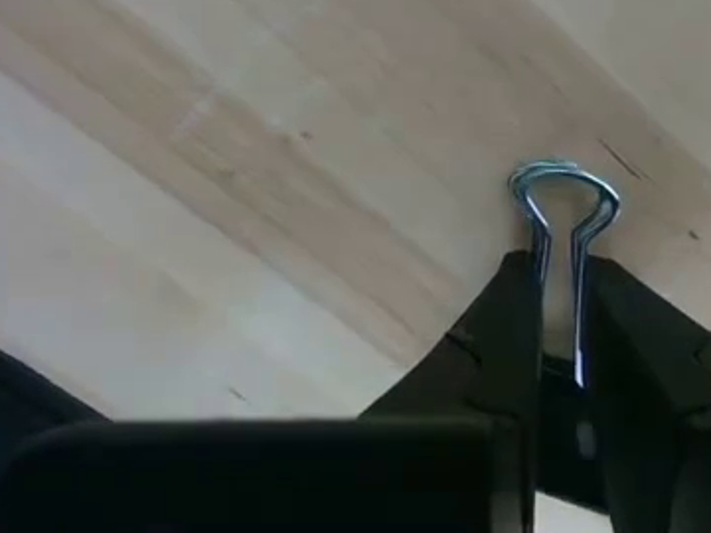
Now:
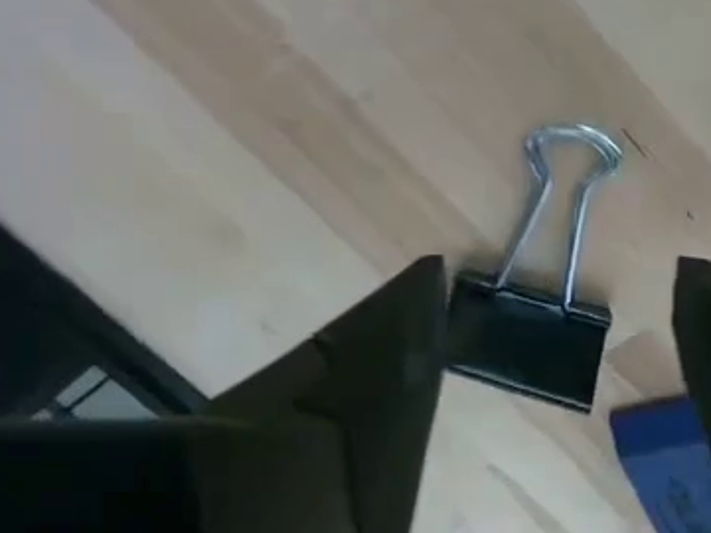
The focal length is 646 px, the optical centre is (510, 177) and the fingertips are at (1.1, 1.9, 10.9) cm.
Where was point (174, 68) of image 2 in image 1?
[81, 121]
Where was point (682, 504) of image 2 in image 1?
out of view
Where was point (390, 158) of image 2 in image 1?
[344, 202]
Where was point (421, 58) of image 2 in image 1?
[363, 87]
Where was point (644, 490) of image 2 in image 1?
out of view
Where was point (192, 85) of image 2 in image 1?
[105, 139]
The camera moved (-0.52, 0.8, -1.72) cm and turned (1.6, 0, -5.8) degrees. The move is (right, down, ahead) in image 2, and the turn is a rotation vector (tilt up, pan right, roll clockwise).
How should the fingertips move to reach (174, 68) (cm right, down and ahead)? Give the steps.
In image 1: (81, 121)
Lens distortion: small
With the camera's turn undone = (81, 121) rotated by (-1.6, 0, 5.8) degrees = (89, 96)
Disparity in x = 89 - 174 = -85 px
Pixels from centre = 89 - 510 = -421 px
Depth = (focal length × move right - pixels from centre × move ahead) / disparity = (646 × (-0.52) - (-421) × (-1.72)) / (-85) = (-335.92 - 724.12) / (-85) = -1060.04 / (-85) = 12.5 cm
Right of the camera = (x - centre x) × depth / focal length = (174 - 510) × 12.5 / 646 = -6.5 cm
Down from the camera = (y - centre y) × depth / focal length = (68 - 177) × 12.5 / 646 = -2.1 cm
Offset = (right, down, depth) - fingertips = (-6.5, -2.1, 12.5) - (1.1, 1.9, 10.9) = (-7.6, -4.0, 1.6) cm
Between the fingers? no
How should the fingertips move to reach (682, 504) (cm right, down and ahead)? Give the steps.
In image 1: out of view, so can't triangulate
Depth ≈ 14.1 cm
Right of the camera = (x - centre x) × depth / focal length = (682 - 510) × 14.1 / 646 = 3.8 cm
Down from the camera = (y - centre y) × depth / focal length = (504 - 177) × 14.1 / 646 = 7.1 cm
Offset = (right, down, depth) - fingertips = (3.8, 7.1, 14.1) - (1.1, 1.9, 10.9) = (2.7, 5.2, 3.2) cm
Between the fingers? no
